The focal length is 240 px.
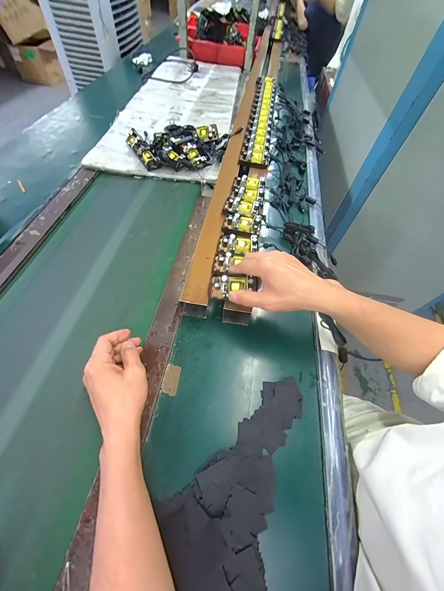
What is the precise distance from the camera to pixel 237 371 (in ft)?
1.316

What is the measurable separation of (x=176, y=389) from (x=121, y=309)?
19.8 centimetres

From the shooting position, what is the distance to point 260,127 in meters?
0.760

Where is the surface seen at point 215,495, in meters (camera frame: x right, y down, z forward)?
(-0.008, 0.256, 0.302)

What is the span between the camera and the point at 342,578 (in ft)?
0.877

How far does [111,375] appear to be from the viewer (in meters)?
0.314

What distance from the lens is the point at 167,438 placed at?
342mm

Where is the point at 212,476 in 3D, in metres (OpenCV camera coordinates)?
(-0.013, 0.241, 0.315)

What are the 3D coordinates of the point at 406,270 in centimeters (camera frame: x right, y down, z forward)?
(77.8, -10.5, 99.7)

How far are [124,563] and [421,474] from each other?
30.4 centimetres

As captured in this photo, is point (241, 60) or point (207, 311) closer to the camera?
point (207, 311)

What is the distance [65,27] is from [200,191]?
1.829 metres

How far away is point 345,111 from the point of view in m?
1.017

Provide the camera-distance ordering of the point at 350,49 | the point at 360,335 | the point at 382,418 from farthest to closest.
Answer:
the point at 350,49 → the point at 382,418 → the point at 360,335

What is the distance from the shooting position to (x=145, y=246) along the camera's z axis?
0.536m

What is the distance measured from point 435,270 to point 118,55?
2254 mm

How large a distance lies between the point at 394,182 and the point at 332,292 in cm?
61.3

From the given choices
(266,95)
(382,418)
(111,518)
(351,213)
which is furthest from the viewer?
(266,95)

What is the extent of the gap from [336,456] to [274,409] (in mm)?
98

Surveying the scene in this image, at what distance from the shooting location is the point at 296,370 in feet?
1.333

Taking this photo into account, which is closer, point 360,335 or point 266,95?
point 360,335

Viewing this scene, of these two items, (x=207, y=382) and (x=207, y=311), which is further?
(x=207, y=311)

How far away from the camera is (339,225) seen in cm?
86.4
